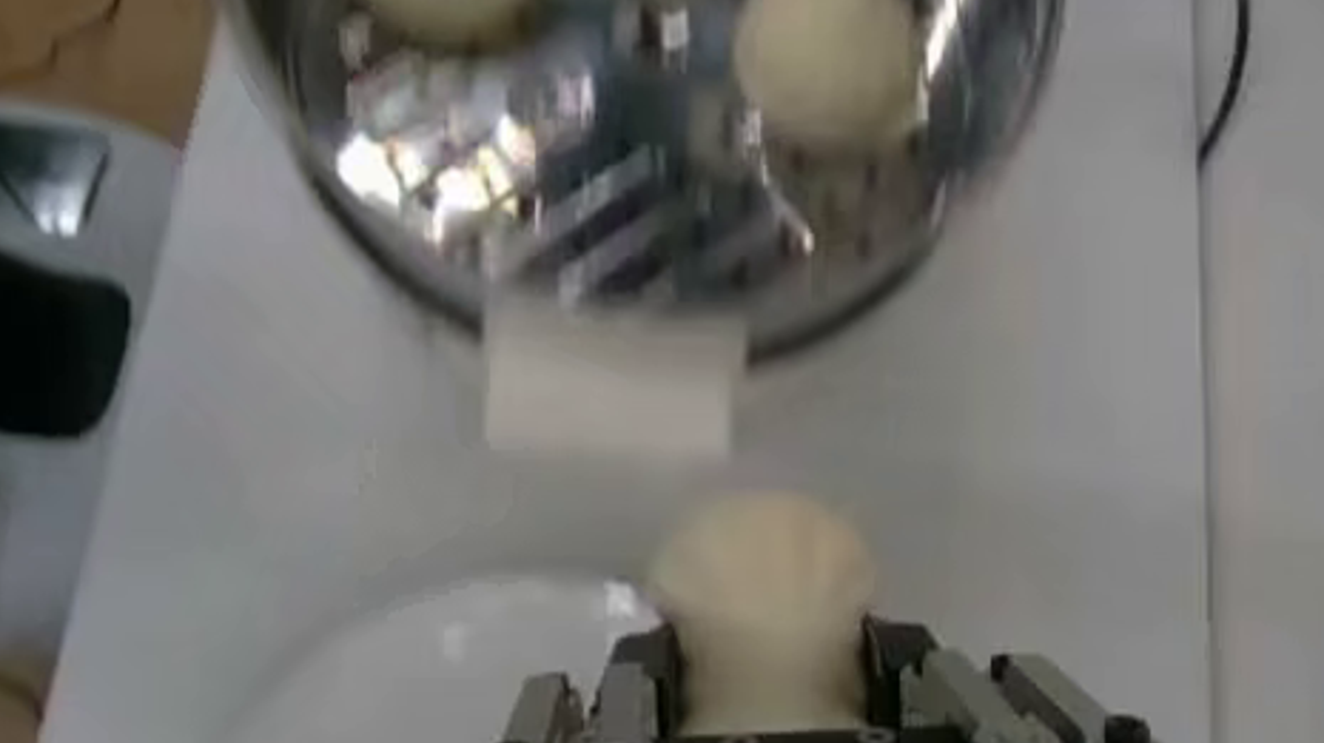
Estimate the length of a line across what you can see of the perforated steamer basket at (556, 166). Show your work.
Real size: about 24.4 cm
Edge pixels: (283, 125), (1023, 125)
Size in pixels = 1023 - 283 = 740 px
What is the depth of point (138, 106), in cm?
122.9
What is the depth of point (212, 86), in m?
0.505
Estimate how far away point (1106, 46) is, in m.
0.609
